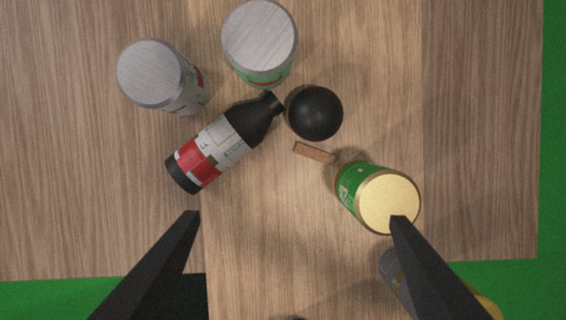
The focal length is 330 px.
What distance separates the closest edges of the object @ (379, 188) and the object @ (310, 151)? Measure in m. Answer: Around 0.011 meters
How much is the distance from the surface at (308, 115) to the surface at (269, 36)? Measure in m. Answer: Around 0.095 meters
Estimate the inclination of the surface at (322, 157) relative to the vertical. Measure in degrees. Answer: Around 90 degrees
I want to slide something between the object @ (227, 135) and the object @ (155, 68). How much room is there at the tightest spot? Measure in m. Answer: Around 0.025 meters
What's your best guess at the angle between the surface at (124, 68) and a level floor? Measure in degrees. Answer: Around 0 degrees
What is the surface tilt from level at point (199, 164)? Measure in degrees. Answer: Around 7 degrees
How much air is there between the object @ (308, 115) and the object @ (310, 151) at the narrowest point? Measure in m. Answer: Around 0.011 meters
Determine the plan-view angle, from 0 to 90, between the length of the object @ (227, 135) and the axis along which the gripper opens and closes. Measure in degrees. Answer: Around 39 degrees
